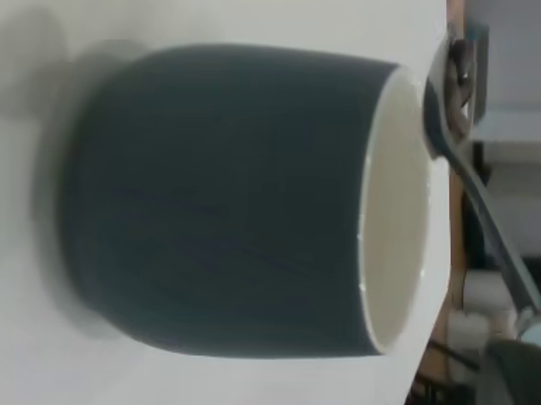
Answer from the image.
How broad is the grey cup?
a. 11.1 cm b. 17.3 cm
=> a. 11.1 cm
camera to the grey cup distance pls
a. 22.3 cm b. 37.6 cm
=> a. 22.3 cm
